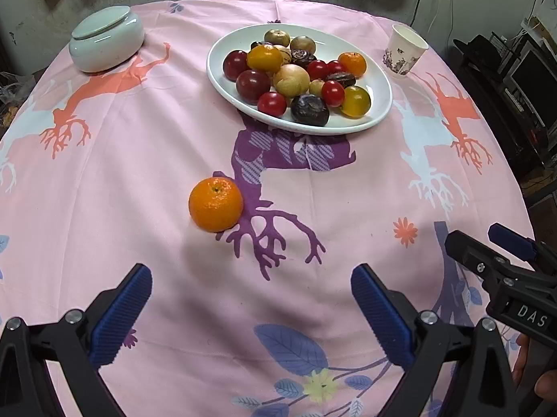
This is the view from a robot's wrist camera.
If image x increased to the left instead, would the x of the paper cup minus the x of the orange at pixel (x=215, y=203) be positive or negative?
Answer:
negative
If the camera photo were rotated 180 degrees, which side of the orange at pixel (x=215, y=203) would the paper cup appear on: left or right?
Answer:
left
Leaving out the nearer of the paper cup and the orange at pixel (x=215, y=203) to the camera, is the paper cup the one left?
Answer:
yes
